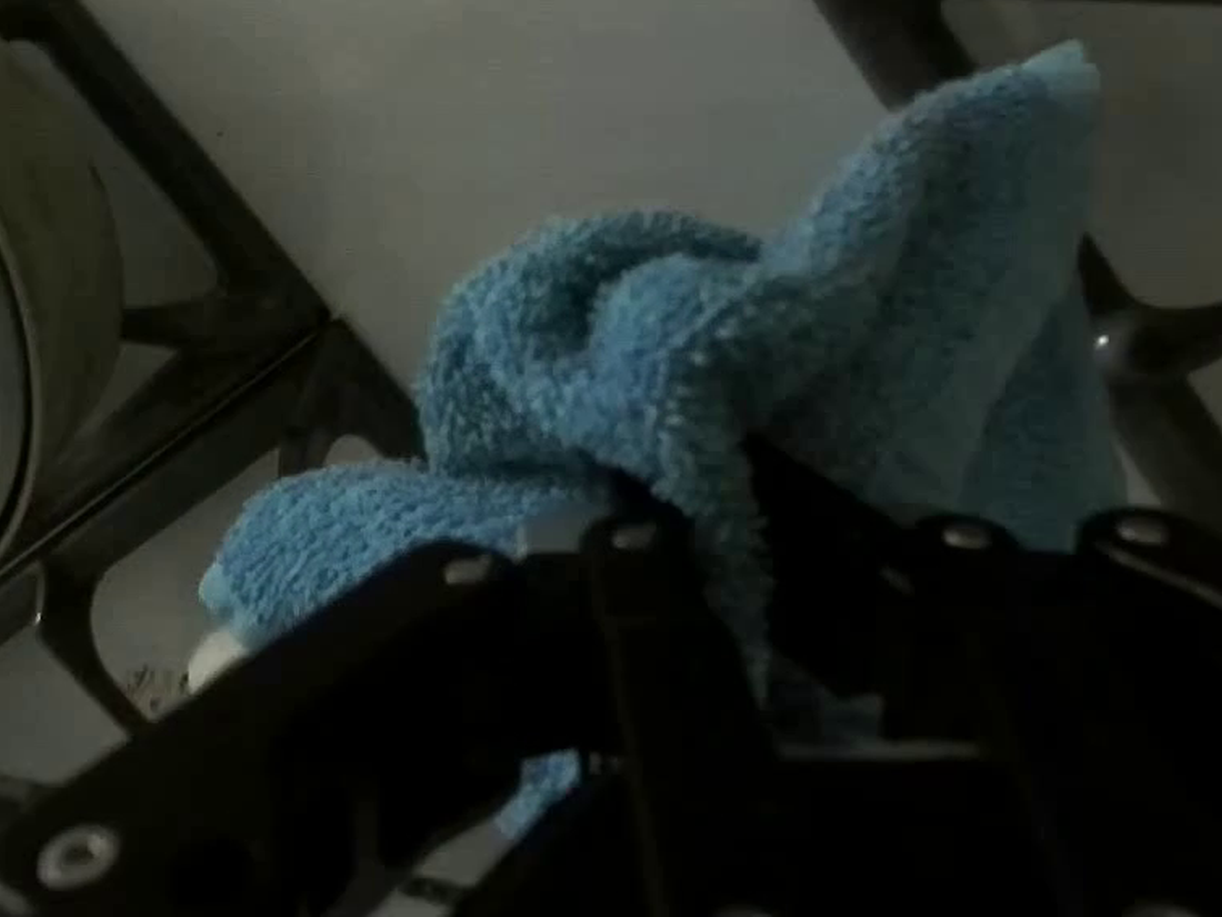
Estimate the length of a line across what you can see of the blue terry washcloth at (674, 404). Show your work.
True size ≈ 5.9 cm
Edge pixels: (607, 217), (771, 672)
Size in pixels = √((771 - 607)² + (672 - 217)²) = 484 px
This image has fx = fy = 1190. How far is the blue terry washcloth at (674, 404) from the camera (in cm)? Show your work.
Distance = focal length · true size / size in pixels = 1190 · 5.9 / 484 = 14.5 cm
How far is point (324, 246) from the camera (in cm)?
32.0
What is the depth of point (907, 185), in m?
0.147
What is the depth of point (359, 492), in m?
0.159
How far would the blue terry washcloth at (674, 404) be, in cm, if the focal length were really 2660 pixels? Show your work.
Distance = focal length · true size / size in pixels = 2660 · 5.9 / 484 = 32.4 cm
